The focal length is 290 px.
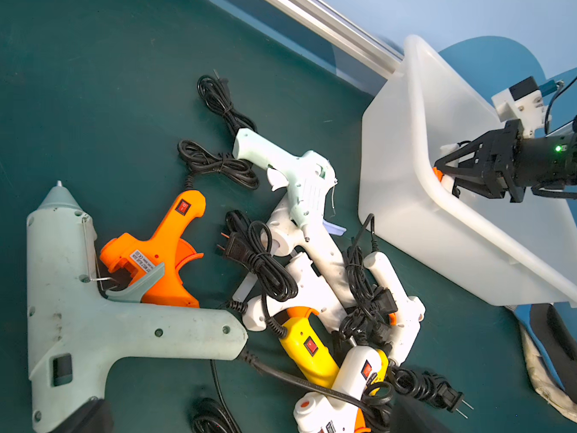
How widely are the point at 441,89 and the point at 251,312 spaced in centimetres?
45.4

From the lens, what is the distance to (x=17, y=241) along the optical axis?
7.53 inches

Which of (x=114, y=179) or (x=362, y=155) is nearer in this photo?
(x=114, y=179)

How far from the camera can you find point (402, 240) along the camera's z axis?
0.410 meters

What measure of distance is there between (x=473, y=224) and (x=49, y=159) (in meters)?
0.417

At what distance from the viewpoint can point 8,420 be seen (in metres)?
0.154

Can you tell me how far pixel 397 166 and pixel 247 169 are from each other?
0.179m

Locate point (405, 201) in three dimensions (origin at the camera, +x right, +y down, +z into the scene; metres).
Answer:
(0.132, -0.015, 0.350)

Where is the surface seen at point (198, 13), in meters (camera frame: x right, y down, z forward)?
(-0.126, -0.262, 0.401)

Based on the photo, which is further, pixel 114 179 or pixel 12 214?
pixel 114 179

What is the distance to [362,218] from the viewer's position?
405mm

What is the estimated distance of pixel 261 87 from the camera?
16.21 inches

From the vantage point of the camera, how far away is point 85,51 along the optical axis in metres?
0.283

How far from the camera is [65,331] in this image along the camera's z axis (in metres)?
0.158

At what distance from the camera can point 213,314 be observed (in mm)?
209

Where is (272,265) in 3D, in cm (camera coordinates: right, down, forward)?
(-1.6, 4.2, 25.7)

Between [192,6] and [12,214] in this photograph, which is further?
[192,6]

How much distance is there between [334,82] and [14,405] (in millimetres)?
549

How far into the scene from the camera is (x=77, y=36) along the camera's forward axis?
0.284 meters

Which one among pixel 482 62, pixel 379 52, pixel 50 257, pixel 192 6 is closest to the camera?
pixel 50 257

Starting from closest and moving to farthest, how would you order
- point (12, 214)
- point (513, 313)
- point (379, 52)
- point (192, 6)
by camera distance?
point (12, 214) < point (192, 6) < point (379, 52) < point (513, 313)

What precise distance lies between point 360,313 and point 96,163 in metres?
0.286

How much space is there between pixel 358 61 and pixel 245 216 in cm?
37.0
